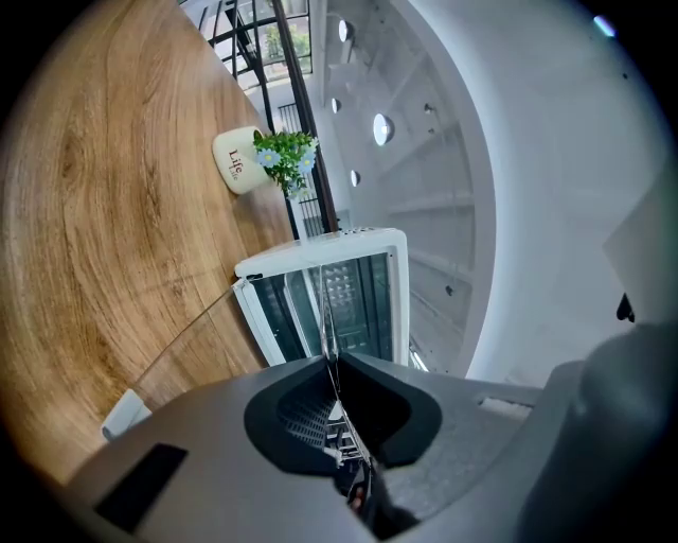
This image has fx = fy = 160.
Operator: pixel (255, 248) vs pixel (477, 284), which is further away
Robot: pixel (477, 284)
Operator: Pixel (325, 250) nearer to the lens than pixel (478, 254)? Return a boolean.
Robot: true
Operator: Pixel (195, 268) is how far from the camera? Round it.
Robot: 0.16 meters
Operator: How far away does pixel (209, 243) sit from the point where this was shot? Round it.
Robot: 0.19 meters
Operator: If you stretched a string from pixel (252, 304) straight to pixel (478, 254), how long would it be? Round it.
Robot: 1.79 meters
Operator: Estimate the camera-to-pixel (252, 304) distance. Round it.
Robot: 0.23 meters
